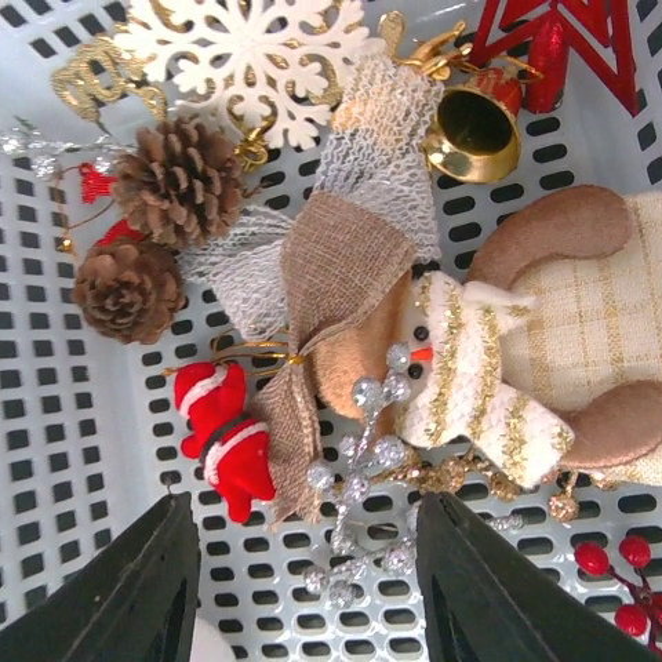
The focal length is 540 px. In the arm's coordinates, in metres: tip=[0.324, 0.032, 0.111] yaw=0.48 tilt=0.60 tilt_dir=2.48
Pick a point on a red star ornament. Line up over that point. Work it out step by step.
Red star ornament: at (550, 31)
Spot straight below the gripper: (369, 464)
Gap right in the picture ≈ 0.054 m
Gap up in the picture ≈ 0.125 m
Picture right, in the arm's axes = (cos(yaw), sin(yaw)) = (cos(0.48), sin(0.48)) = (0.887, 0.462)
Picture up, in the arm's axes = (-sin(yaw), cos(yaw)) = (-0.462, 0.887)
Move = gap right × picture right + gap up × picture up = 0.054 × (0.887, 0.462) + 0.125 × (-0.462, 0.887) = (-0.010, 0.136) m
Goal = tip + move = (0.324, 0.032) + (-0.010, 0.136) = (0.314, 0.168) m
Distance to move = √((-0.010)² + 0.136²) = 0.136 m
Already lined up (within 0.02 m)? 0.136 ≥ 0.02, so no
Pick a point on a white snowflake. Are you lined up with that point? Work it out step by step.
White snowflake: at (244, 55)
Spot straight below the gripper: (369, 464)
Gap right in the picture ≈ -0.039 m
Gap up in the picture ≈ 0.132 m
Picture right, in the arm's axes = (cos(yaw), sin(yaw)) = (cos(0.48), sin(0.48)) = (0.887, 0.462)
Picture up, in the arm's axes = (-sin(yaw), cos(yaw)) = (-0.462, 0.887)
Move = gap right × picture right + gap up × picture up = -0.039 × (0.887, 0.462) + 0.132 × (-0.462, 0.887) = (-0.096, 0.099) m
Goal = tip + move = (0.324, 0.032) + (-0.096, 0.099) = (0.228, 0.131) m
Distance to move = √((-0.096)² + 0.099²) = 0.138 m
Lined up (within 0.02 m)? 0.138 ≥ 0.02, so no
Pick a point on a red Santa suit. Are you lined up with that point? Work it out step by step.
Red Santa suit: at (229, 442)
Spot straight below the gripper: (369, 464)
Gap right in the picture ≈ -0.047 m
Gap up in the picture ≈ 0.004 m
Picture right, in the arm's axes = (cos(yaw), sin(yaw)) = (cos(0.48), sin(0.48)) = (0.887, 0.462)
Picture up, in the arm's axes = (-sin(yaw), cos(yaw)) = (-0.462, 0.887)
Move = gap right × picture right + gap up × picture up = -0.047 × (0.887, 0.462) + 0.004 × (-0.462, 0.887) = (-0.044, -0.018) m
Goal = tip + move = (0.324, 0.032) + (-0.044, -0.018) = (0.280, 0.014) m
Distance to move = √((-0.044)² + (-0.018)²) = 0.048 m
Lined up (within 0.02 m)? 0.048 ≥ 0.02, so no
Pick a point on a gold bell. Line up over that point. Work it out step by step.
Gold bell: at (473, 138)
Spot straight below the gripper: (369, 464)
Gap right in the picture ≈ 0.033 m
Gap up in the picture ≈ 0.101 m
Picture right, in the arm's axes = (cos(yaw), sin(yaw)) = (cos(0.48), sin(0.48)) = (0.887, 0.462)
Picture up, in the arm's axes = (-sin(yaw), cos(yaw)) = (-0.462, 0.887)
Move = gap right × picture right + gap up × picture up = 0.033 × (0.887, 0.462) + 0.101 × (-0.462, 0.887) = (-0.017, 0.105) m
Goal = tip + move = (0.324, 0.032) + (-0.017, 0.105) = (0.307, 0.137) m
Distance to move = √((-0.017)² + 0.105²) = 0.106 m
Already lined up (within 0.02 m)? 0.106 ≥ 0.02, so no
